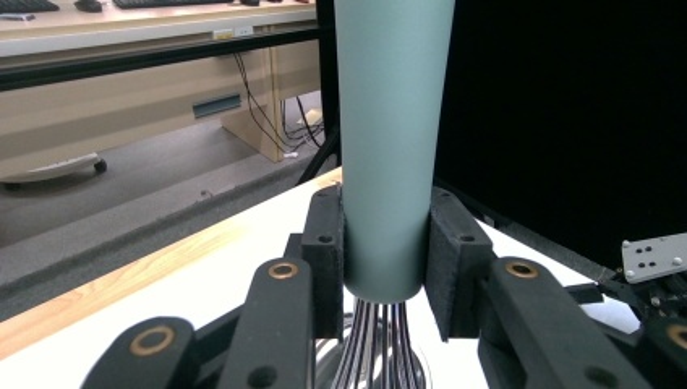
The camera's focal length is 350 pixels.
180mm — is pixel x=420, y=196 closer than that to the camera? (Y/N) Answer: Y
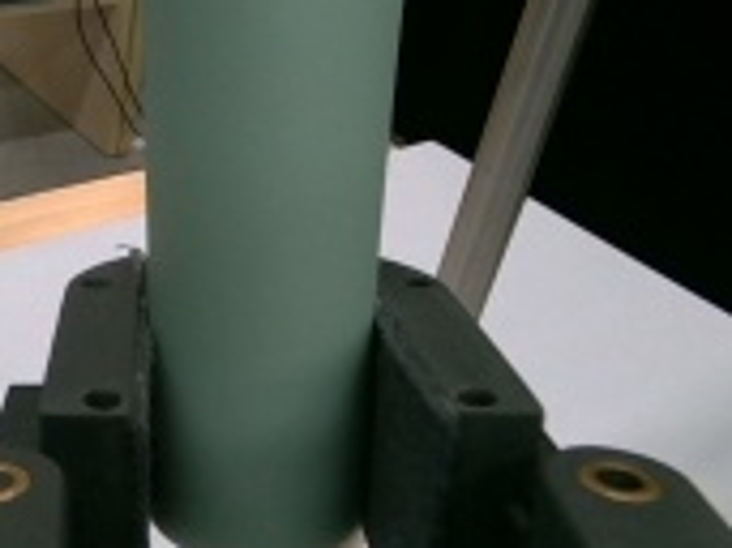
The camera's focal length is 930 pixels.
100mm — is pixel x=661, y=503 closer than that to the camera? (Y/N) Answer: Y
